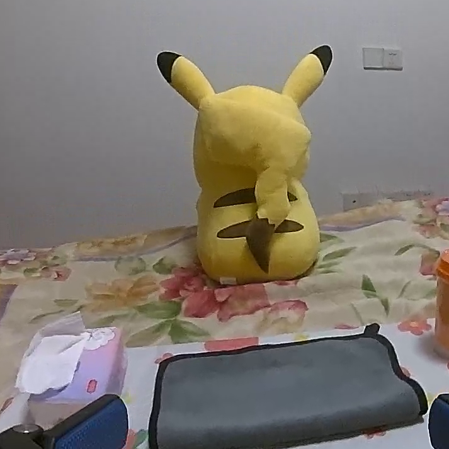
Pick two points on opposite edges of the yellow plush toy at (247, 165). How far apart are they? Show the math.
True size ≈ 36.5 cm
Edge pixels: (245, 85), (251, 282)
Apparent size = √((251 − 245)² + (282 − 85)²) = 197 px
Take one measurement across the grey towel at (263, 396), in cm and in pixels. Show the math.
True size ≈ 30.1 cm
Edge pixels: (150, 414), (406, 375)
Apparent size = √((406 − 150)² + (414 − 375)²) = 259 px
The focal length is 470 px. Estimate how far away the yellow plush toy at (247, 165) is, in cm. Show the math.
Distance = focal length × true size ÷ apparent size = 470 × 36.5 ÷ 197 = 87.1 cm
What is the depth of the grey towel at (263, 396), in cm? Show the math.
Distance = focal length × true size ÷ apparent size = 470 × 30.1 ÷ 259 = 54.6 cm
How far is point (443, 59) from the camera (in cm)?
172.9
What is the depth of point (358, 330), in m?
0.682
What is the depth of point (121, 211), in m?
1.774
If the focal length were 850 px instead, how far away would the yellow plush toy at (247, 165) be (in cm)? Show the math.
Distance = focal length × true size ÷ apparent size = 850 × 36.5 ÷ 197 = 157.5 cm
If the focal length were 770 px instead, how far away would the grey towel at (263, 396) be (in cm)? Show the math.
Distance = focal length × true size ÷ apparent size = 770 × 30.1 ÷ 259 = 89.5 cm
